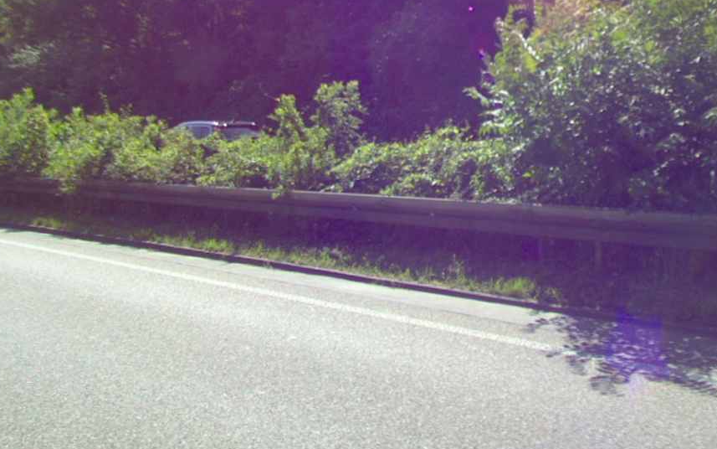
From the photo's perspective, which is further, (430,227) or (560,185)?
(430,227)

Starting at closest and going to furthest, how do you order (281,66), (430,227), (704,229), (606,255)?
(704,229)
(606,255)
(430,227)
(281,66)

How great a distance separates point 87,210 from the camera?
52.0ft

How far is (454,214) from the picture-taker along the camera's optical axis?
347 inches

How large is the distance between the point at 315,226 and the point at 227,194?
1.77m

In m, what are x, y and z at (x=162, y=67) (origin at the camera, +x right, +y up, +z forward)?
(-11.66, 9.31, 52.56)

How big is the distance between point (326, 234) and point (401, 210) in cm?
219

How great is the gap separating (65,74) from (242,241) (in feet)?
179

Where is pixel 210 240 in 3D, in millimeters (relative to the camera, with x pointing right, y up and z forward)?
(-1959, -186, 11984)

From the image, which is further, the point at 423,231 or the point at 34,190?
the point at 34,190

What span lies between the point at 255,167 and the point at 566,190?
512 cm

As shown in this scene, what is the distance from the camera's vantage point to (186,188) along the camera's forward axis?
1296cm

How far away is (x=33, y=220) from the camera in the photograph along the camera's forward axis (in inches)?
649

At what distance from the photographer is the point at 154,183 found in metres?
13.7

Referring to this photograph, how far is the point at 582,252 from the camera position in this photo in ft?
28.7

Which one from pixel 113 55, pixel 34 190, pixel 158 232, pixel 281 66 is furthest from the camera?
pixel 113 55

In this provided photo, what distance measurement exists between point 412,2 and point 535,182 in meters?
25.1

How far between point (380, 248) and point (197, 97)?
123ft

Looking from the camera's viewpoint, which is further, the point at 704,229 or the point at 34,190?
the point at 34,190

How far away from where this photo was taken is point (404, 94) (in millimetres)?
33224

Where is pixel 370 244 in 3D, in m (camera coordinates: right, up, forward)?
(0.18, -0.23, 10.58)

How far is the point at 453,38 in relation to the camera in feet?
99.1

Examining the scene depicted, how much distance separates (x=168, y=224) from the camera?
45.6 ft
